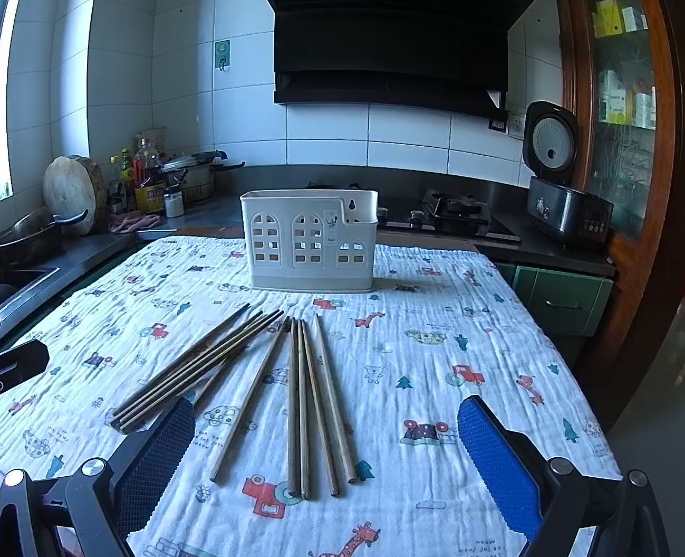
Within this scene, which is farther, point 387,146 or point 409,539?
point 387,146

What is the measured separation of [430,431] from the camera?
0.25 meters

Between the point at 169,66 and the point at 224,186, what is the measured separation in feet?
2.22

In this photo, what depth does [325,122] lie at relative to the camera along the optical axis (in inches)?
47.38

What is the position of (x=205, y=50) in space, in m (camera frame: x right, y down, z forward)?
(-0.568, -1.015, 1.073)

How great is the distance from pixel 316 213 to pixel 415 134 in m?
0.96

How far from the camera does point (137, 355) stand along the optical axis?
325mm

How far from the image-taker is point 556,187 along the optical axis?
86.1cm

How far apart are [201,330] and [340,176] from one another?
1023 mm

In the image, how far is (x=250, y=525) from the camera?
16.7 centimetres

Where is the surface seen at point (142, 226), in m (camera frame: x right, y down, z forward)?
(-0.626, -0.178, 0.881)

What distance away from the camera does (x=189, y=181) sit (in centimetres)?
112.1

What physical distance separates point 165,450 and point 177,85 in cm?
157.2

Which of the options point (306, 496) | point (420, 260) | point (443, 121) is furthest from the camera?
point (443, 121)

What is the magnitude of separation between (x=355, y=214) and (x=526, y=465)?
1.501 ft

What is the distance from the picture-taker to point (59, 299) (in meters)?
0.58

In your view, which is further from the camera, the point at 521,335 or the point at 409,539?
the point at 521,335

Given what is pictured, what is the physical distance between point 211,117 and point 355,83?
625mm

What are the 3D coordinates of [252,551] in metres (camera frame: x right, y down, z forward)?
(-0.056, 0.174, 0.148)

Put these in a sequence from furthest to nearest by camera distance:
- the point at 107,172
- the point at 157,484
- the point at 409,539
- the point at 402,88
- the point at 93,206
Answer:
the point at 402,88 > the point at 107,172 > the point at 93,206 > the point at 409,539 > the point at 157,484

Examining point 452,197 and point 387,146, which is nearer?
point 452,197

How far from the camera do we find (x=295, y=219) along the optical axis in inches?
17.37

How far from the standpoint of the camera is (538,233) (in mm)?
989
